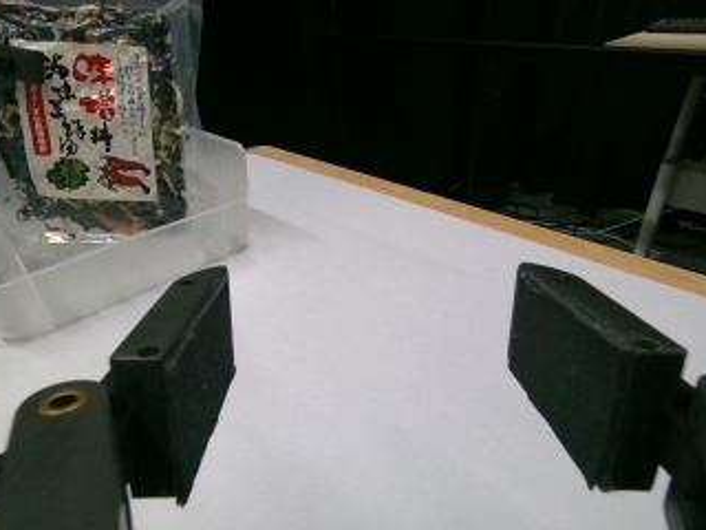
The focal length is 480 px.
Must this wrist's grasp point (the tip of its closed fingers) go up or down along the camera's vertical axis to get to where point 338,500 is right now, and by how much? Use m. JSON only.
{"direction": "down", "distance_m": 0.105}

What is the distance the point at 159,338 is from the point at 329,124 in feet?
5.407

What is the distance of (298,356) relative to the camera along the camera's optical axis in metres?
0.315

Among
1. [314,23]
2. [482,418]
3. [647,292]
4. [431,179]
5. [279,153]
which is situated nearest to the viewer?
[482,418]

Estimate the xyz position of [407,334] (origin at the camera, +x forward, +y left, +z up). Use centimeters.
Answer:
(33.5, -3.7, -4.8)

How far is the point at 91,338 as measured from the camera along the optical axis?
332 millimetres

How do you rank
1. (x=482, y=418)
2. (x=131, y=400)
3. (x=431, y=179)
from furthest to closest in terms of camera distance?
(x=431, y=179)
(x=482, y=418)
(x=131, y=400)

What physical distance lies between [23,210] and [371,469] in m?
0.352

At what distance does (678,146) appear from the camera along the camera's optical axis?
1.412 metres

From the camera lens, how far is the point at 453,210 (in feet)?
1.784

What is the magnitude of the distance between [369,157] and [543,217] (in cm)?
79.2

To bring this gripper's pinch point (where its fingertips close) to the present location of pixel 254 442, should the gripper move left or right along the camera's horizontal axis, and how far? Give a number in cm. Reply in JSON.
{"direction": "left", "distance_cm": 5.7}

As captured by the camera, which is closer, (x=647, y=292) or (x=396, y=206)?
(x=647, y=292)

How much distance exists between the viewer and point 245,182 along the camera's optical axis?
0.426m

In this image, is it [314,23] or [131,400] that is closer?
[131,400]

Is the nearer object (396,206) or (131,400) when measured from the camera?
(131,400)

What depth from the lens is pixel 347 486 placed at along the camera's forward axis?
0.765 feet

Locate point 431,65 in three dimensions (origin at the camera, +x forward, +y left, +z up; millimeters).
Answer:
(1612, -261, 668)

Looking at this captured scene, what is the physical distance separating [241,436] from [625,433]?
224 millimetres

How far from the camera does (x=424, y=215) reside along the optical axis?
504 mm

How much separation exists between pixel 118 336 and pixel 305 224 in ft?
0.715

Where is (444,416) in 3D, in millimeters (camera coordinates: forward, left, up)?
(271, -51, -85)

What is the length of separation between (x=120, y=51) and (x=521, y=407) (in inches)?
14.53

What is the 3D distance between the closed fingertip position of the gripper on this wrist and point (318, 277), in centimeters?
29.0

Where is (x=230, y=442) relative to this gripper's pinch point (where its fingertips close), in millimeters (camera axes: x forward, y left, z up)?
(142, 70, -89)

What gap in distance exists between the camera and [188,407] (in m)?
0.072

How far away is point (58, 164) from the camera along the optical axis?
371mm
